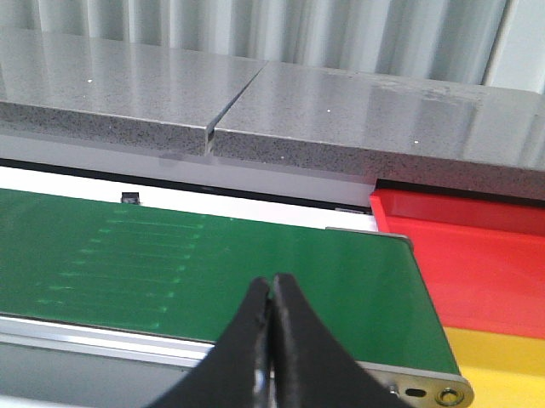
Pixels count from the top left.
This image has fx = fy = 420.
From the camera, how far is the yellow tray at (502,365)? 33.6 cm
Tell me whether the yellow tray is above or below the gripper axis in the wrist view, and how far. 17.5 cm down
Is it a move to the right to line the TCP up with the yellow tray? Yes
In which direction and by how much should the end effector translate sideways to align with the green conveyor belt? 10.5 cm left
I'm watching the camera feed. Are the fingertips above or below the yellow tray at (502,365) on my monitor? Above
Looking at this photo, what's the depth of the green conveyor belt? 30.3 cm
